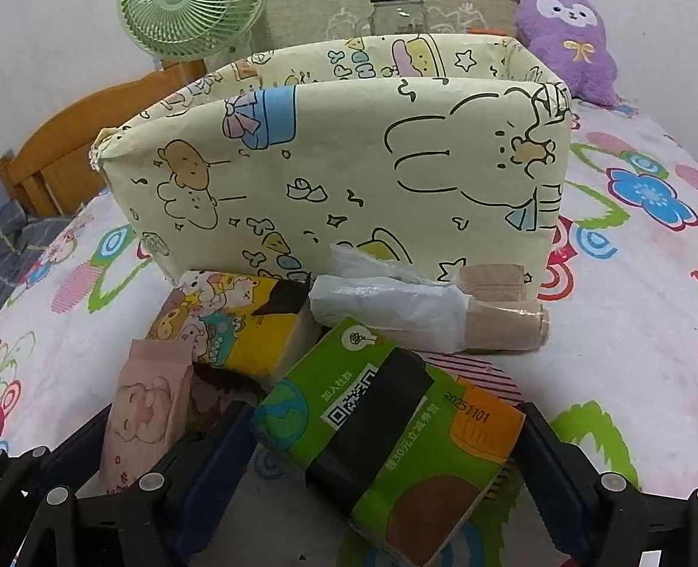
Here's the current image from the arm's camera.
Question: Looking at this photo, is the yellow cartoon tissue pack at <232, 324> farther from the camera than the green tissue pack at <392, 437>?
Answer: yep

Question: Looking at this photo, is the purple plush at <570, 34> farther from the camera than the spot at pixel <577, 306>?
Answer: yep

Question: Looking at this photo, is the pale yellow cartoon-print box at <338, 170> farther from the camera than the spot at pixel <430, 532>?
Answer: yep

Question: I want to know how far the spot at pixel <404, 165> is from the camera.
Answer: about 10.6 cm

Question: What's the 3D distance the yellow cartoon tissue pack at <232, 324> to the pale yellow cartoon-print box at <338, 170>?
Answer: about 6.9 cm

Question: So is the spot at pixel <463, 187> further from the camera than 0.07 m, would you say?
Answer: yep

